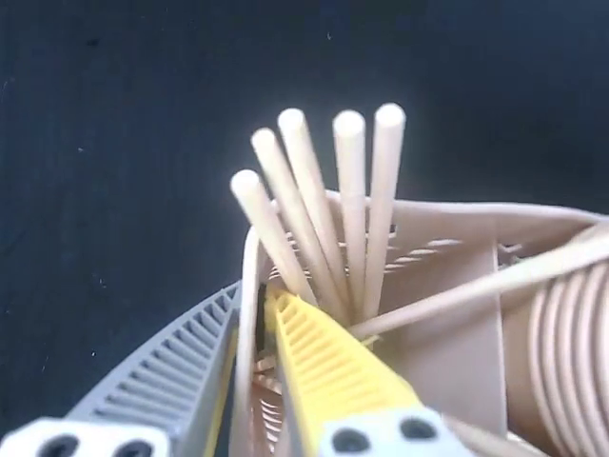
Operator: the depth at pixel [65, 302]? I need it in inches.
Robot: 10.0 inches
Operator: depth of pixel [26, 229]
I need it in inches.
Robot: 10.3 inches
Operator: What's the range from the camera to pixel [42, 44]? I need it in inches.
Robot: 11.1 inches
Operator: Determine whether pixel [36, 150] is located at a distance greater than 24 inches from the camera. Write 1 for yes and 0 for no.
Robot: 0
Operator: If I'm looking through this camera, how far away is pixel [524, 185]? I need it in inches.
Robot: 11.0 inches
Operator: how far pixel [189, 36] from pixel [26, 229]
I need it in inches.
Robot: 6.3 inches
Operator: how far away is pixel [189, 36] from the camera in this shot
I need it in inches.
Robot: 11.3 inches
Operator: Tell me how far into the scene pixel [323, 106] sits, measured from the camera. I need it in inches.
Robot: 11.1 inches
